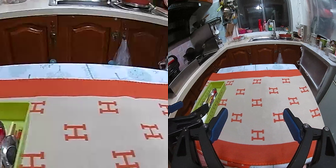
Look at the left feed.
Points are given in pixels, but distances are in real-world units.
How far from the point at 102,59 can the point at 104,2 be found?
483 millimetres

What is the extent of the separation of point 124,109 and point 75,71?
0.703 ft

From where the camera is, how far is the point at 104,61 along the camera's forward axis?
1204 millimetres

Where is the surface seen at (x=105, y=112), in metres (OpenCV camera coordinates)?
(0.049, 0.065, 0.437)

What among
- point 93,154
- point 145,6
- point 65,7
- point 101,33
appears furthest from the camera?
point 145,6

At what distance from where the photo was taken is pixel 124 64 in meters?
1.161

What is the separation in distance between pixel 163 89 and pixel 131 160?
302mm

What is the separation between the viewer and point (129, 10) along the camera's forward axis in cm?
113.3

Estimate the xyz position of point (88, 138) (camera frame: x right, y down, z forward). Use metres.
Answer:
(0.011, 0.108, 0.366)

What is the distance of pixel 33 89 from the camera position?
0.489 m

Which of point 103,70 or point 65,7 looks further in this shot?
point 65,7

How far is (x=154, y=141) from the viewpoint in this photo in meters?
0.380

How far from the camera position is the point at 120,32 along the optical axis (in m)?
1.109

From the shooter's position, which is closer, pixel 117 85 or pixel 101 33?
pixel 117 85

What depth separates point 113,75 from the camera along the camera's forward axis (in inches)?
23.68

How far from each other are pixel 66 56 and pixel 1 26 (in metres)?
0.422

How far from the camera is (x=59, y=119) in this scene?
15.91 inches

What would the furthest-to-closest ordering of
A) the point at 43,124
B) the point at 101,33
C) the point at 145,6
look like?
1. the point at 145,6
2. the point at 101,33
3. the point at 43,124

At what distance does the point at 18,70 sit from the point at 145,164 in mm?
463

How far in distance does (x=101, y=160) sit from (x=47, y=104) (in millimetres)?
191

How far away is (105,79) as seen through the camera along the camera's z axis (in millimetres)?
573

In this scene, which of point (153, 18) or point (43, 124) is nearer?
point (43, 124)

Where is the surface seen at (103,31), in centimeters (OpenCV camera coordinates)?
(12.0, -31.4, 109.7)
